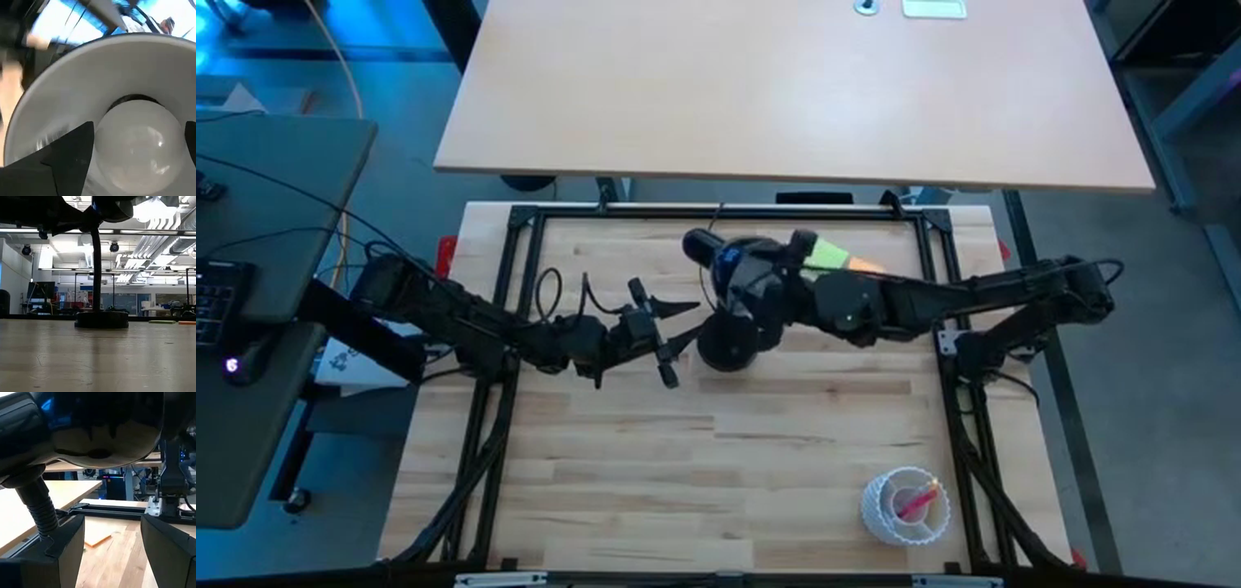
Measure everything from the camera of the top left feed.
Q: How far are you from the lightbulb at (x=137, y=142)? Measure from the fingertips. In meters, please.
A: 0.010 meters
